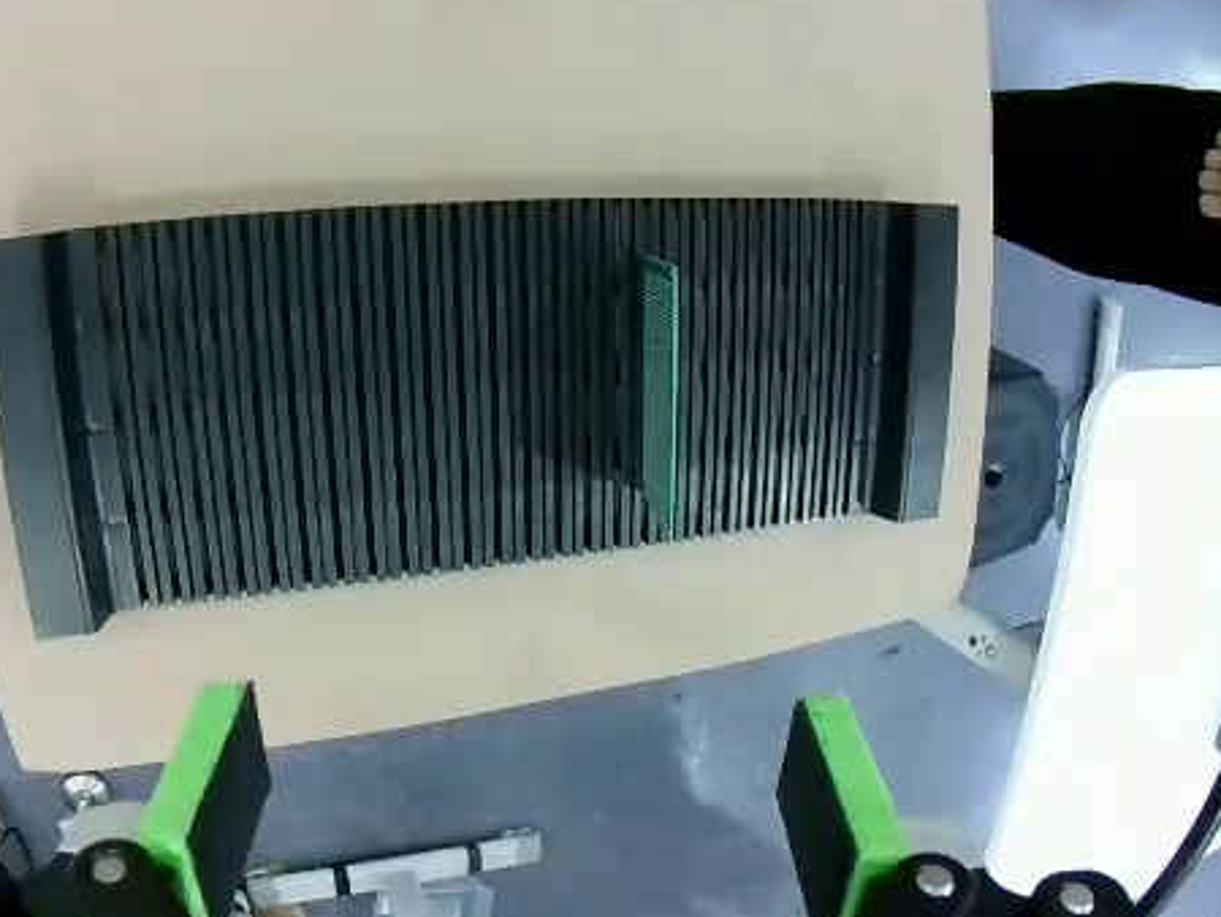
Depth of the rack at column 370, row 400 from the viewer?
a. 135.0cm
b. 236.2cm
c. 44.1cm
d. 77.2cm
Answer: c
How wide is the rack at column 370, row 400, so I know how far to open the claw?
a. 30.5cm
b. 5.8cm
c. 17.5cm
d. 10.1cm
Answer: c
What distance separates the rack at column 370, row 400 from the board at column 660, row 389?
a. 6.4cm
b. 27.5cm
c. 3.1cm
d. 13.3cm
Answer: d
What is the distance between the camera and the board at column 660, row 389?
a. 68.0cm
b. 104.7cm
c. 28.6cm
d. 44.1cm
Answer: d
